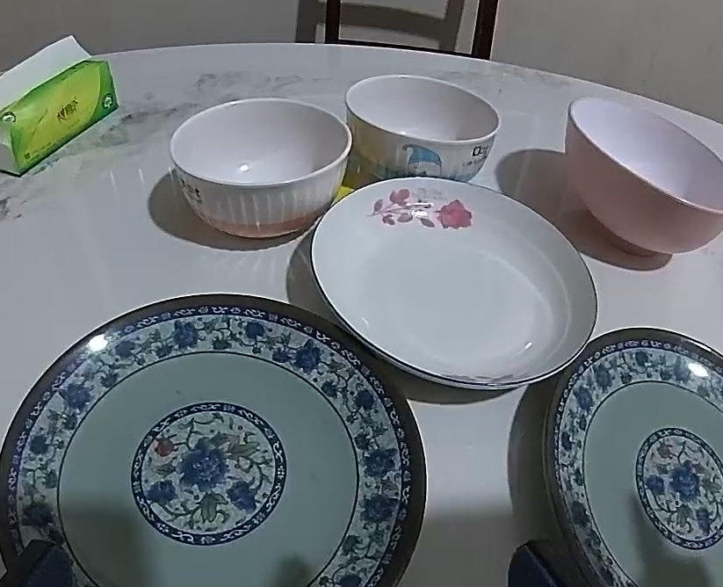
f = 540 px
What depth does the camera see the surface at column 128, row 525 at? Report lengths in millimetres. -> Estimated at 208 mm.
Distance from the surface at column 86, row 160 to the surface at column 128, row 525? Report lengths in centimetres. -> It's about 33.9 cm.
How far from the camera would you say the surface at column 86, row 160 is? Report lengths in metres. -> Roughly 0.423 m from the viewpoint.
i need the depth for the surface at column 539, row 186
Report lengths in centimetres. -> About 44.1 cm.
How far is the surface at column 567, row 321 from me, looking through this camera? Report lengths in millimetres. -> Estimated at 310 mm.
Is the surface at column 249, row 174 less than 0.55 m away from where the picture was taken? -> Yep.
